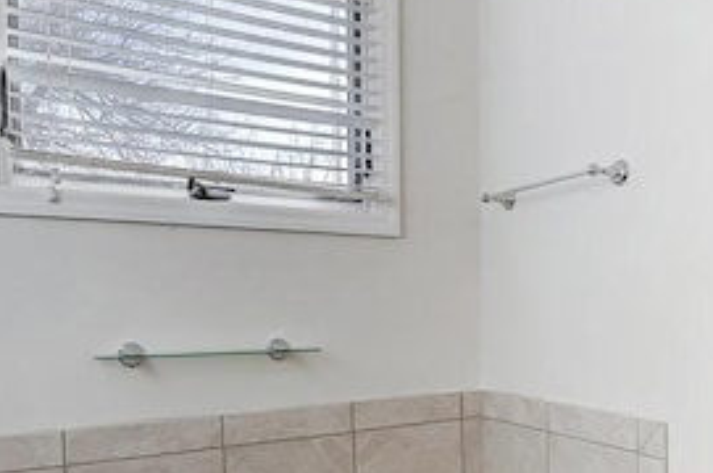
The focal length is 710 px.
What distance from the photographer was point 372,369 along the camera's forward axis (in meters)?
2.06

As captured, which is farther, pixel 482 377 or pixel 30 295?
pixel 482 377

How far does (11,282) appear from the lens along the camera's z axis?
5.82ft

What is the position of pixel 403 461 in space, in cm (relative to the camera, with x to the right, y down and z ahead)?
(15, 67, 203)

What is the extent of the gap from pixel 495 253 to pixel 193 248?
33.7 inches

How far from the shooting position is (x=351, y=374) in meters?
2.03

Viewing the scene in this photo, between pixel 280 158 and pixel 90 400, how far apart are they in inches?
30.6

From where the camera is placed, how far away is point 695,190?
1400mm

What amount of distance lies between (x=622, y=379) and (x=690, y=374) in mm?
225

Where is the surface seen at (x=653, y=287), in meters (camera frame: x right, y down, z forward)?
(0.67, 0.11, 1.49)

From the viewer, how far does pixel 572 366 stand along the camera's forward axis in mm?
1762

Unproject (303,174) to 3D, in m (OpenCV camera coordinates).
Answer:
(-0.12, -0.16, 2.08)

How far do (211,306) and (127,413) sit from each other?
329 millimetres

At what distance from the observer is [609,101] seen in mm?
1690

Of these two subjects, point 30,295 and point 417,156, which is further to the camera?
point 417,156

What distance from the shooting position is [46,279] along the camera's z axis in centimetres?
179

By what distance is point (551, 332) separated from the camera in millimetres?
1858

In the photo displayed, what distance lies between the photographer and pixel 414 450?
205 centimetres

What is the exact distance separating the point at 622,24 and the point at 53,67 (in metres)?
1.31

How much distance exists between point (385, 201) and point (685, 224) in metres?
0.92
